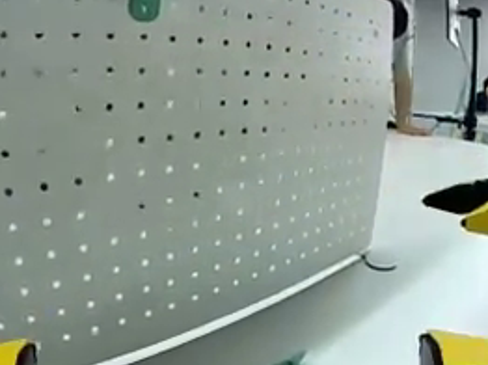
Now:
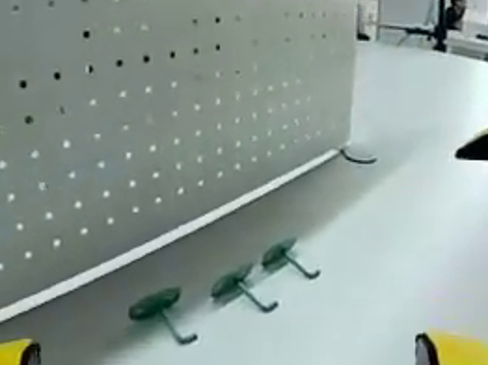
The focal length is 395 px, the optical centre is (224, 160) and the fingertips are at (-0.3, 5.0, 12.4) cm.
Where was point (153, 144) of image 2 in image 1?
[170, 225]
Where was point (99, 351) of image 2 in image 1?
out of view
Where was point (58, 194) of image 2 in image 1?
[68, 265]
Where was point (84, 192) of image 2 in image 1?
[95, 266]
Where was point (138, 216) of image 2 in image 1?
[148, 297]
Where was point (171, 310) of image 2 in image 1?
out of view
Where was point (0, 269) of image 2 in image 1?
[1, 328]
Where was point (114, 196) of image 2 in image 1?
[125, 273]
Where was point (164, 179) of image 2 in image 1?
[179, 261]
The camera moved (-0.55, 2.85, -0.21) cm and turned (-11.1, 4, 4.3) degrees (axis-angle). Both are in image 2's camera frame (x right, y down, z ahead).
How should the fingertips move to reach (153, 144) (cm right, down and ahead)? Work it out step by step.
Same point in image 1: (170, 225)
Lens distortion: too large to triangulate
Depth by eye ≈ 33.7 cm
Right of the camera = (x - centre x) * depth / focal length = (153 - 224) * 33.7 / 395 = -6.1 cm
Down from the camera = (y - centre y) * depth / focal length = (144 - 160) * 33.7 / 395 = -1.4 cm
Offset = (right, down, depth) - fingertips = (-6.1, -1.4, 33.7) - (-0.3, 5.0, 12.4) = (-5.8, -6.4, 21.3) cm
Between the fingers? no
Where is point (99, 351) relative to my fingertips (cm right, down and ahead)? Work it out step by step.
Same point in image 1: out of view, so can't triangulate
Depth by eye ≈ 25.4 cm
Right of the camera ≈ -9.1 cm
Down from the camera ≈ 13.9 cm
Offset = (right, down, depth) - fingertips = (-9.1, 13.9, 25.4) - (-0.3, 5.0, 12.4) = (-8.8, 8.9, 13.0) cm
Between the fingers? no
